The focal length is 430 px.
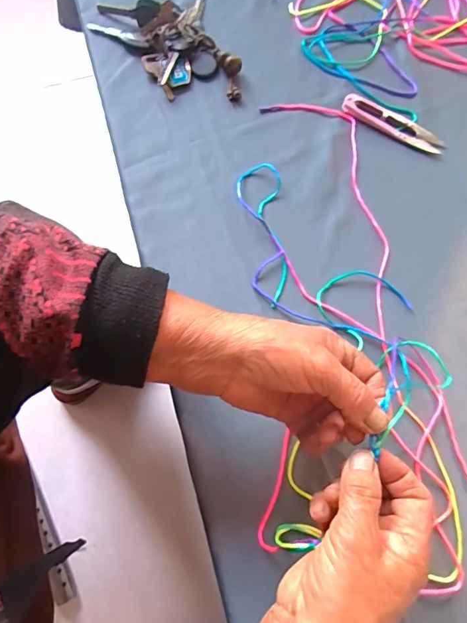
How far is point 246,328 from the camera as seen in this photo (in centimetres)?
26.6

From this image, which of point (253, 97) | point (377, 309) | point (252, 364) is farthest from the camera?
point (253, 97)

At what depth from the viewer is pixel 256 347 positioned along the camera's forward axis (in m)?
0.26

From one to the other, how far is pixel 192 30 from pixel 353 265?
290mm

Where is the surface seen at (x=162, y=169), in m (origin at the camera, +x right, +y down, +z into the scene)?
(-0.067, -0.133, 0.408)

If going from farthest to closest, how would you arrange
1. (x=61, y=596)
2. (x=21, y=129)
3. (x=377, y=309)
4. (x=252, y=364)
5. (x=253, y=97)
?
1. (x=21, y=129)
2. (x=61, y=596)
3. (x=253, y=97)
4. (x=377, y=309)
5. (x=252, y=364)

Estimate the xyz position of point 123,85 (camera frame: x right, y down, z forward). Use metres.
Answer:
(-0.112, -0.229, 0.443)

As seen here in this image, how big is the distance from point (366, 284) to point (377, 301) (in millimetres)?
17

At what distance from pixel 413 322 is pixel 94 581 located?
660mm

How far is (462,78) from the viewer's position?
43.8cm

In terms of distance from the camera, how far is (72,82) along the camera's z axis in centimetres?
100.4

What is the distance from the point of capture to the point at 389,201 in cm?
39.6

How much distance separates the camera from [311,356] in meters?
0.26

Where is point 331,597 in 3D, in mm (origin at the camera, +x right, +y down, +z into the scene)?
(49, 145, 216)

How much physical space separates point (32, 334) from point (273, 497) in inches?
8.21

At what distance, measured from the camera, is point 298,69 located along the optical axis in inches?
17.45

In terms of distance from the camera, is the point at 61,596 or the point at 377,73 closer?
the point at 377,73

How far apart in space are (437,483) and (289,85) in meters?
0.39

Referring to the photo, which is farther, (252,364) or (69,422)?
(69,422)

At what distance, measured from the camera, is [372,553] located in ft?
0.74

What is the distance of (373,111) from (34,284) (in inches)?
13.73

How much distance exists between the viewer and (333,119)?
1.390ft
